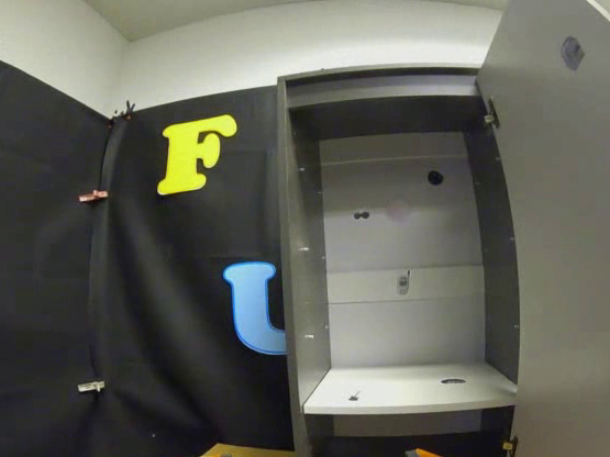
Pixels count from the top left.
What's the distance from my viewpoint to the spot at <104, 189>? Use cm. 117.7cm.
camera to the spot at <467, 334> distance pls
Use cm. Maybe 69.4cm.
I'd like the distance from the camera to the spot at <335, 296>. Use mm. I'd estimate 798mm.
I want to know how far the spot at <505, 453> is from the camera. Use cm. Looks like 39.5cm.
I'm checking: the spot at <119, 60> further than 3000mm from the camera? no
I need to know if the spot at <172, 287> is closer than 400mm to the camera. no
